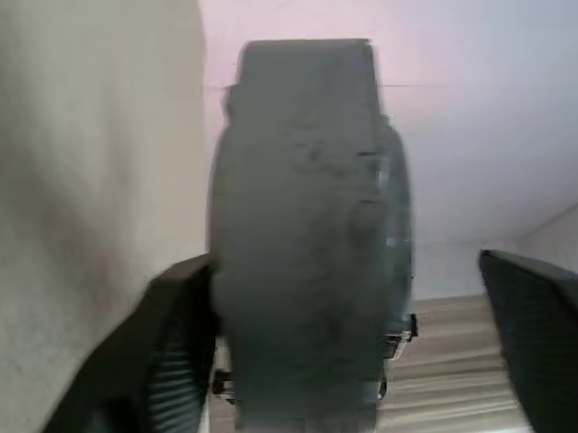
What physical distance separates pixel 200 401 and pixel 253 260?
2.7cm

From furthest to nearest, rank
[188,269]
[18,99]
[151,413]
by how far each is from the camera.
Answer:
[18,99] → [188,269] → [151,413]

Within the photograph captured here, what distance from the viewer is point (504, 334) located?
0.284 feet

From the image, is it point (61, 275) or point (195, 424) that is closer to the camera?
point (195, 424)

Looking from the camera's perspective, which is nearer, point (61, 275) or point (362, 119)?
point (362, 119)

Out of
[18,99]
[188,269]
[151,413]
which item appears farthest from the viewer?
[18,99]

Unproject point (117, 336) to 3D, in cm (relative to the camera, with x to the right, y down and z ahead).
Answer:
(-2.6, 1.8, 6.7)

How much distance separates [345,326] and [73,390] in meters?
0.04

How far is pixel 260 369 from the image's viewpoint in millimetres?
81

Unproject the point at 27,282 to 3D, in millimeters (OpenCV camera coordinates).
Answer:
(-80, 20, 134)

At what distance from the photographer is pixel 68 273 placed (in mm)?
161

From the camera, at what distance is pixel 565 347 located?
0.07 meters

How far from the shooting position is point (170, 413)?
66 mm

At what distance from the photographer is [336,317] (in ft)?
0.24

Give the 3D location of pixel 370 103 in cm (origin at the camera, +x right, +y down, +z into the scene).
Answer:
(1.6, -2.2, 8.6)

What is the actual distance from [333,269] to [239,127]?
0.03 metres

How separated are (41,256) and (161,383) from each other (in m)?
0.10

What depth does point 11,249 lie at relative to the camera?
128 millimetres

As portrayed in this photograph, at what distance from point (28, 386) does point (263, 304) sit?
0.325 ft

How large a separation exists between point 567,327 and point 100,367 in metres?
0.07

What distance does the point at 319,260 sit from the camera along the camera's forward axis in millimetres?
71

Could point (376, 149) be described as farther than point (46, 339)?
No

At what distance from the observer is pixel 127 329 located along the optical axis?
0.221 ft
